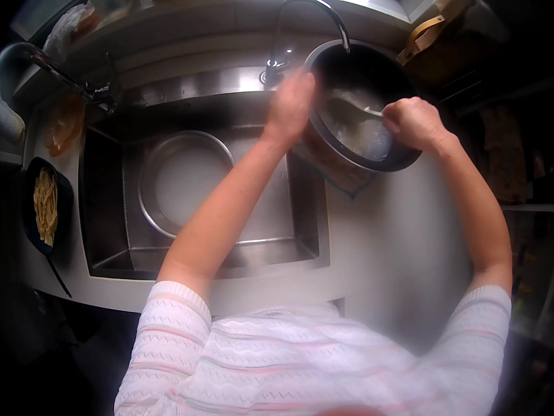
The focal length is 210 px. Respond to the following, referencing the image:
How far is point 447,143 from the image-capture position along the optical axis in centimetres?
19.7

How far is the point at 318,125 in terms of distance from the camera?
259 millimetres

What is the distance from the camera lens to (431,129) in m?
0.206

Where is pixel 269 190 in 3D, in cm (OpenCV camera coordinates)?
(-2.1, -4.9, 59.9)

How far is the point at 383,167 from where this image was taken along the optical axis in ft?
0.882

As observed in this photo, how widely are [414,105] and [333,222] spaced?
276mm

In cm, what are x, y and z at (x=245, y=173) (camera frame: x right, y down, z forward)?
(-3.9, -4.2, 26.0)

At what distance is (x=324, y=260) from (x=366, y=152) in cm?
23.6

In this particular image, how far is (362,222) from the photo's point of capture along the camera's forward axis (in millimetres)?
428

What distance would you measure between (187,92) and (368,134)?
24.76 inches

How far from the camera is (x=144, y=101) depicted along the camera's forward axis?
0.624 meters

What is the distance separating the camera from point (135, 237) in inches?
21.67

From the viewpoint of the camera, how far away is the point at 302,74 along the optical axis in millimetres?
245

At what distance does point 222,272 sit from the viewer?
1.300 ft

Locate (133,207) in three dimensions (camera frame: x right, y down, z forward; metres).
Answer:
(-0.442, 0.003, 0.548)
